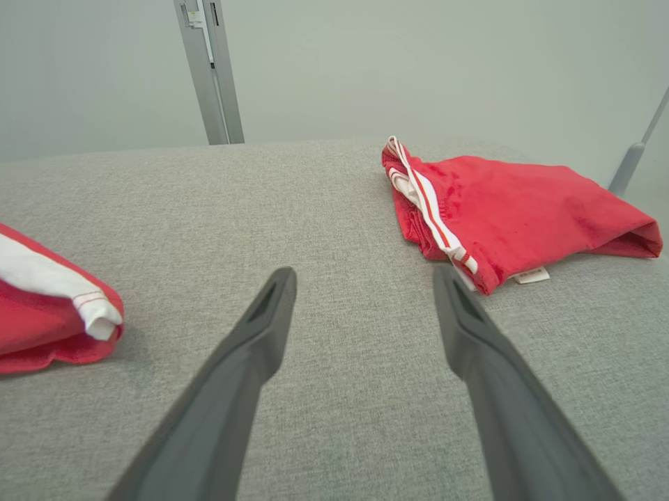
The distance from the camera to the surface at 635,36 comes out to 0.641 m.
Depth-wise, the surface at 258,272 exceeds the surface at 422,438 by 0.075 m.
Between the surface at 409,101 and the surface at 559,193, the one that comes first in depth is the surface at 559,193.
From where the picture was taken, the surface at 57,211 is about 0.290 m away.
The actual distance between the surface at 57,211 and the surface at 559,193 is close to 0.412 m.
Looking through the camera, the surface at 332,284 is about 0.229 m away.
